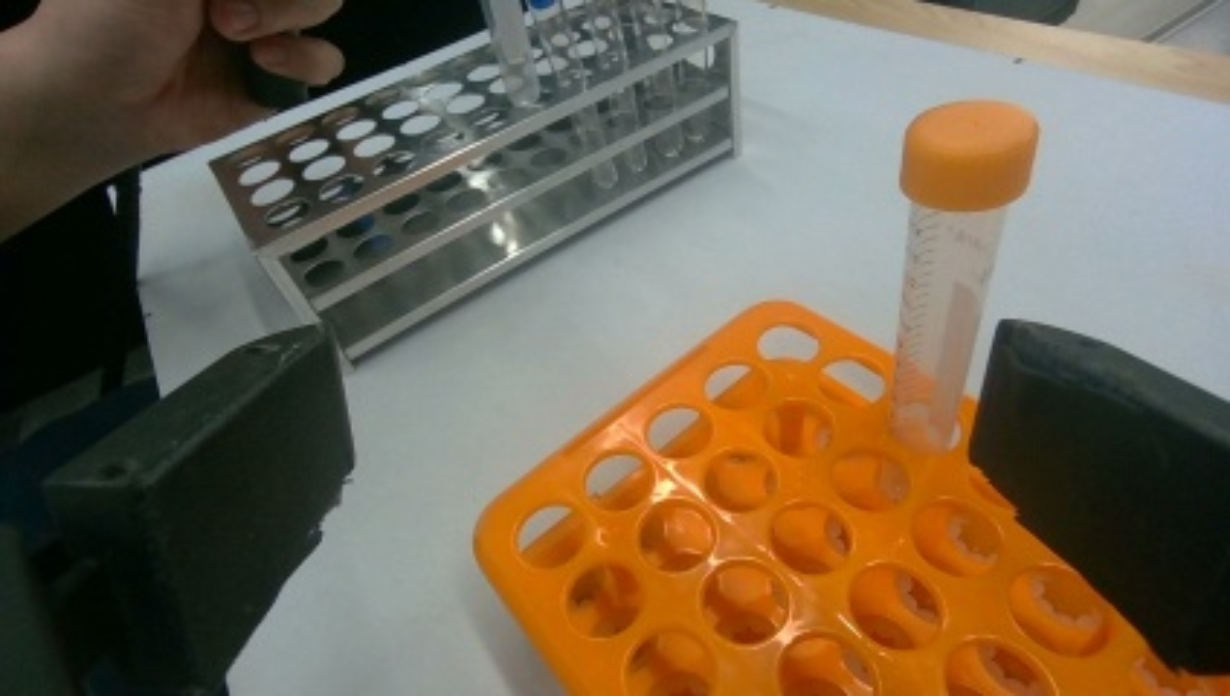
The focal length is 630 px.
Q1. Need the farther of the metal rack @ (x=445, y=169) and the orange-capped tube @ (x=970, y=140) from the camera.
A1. The metal rack, I'd say.

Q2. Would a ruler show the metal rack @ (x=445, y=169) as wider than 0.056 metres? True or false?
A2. true

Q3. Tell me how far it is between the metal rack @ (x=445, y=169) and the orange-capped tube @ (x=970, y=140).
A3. Around 20.6 centimetres.

